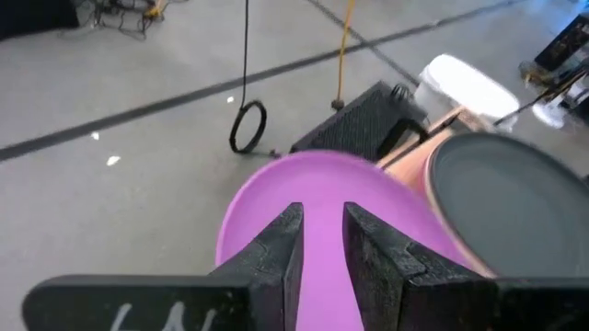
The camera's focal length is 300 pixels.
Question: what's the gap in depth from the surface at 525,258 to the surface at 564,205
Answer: approx. 5 centimeters

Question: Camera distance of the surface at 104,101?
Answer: approx. 47 centimeters

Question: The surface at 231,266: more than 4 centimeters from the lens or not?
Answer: yes

